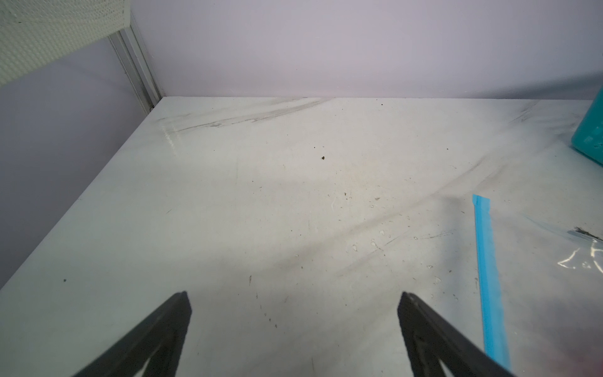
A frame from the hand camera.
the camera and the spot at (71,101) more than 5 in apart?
Yes
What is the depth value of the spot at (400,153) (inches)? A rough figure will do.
11 in
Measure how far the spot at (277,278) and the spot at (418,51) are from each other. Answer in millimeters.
414 mm
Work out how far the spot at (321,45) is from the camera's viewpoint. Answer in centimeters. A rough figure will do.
36 cm
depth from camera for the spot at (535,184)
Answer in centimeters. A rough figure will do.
25 cm
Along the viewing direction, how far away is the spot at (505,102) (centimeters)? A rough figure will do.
38 cm
